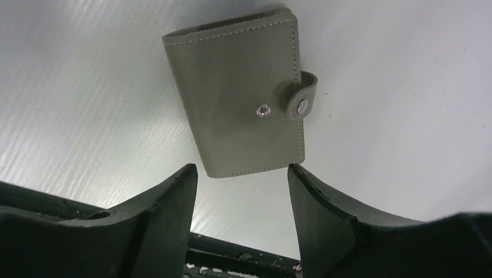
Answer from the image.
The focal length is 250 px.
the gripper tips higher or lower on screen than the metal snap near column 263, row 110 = lower
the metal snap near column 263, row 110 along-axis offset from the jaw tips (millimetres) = 29
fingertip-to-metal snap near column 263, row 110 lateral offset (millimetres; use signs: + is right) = 13
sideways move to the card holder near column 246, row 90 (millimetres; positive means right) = 3
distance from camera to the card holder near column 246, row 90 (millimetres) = 145
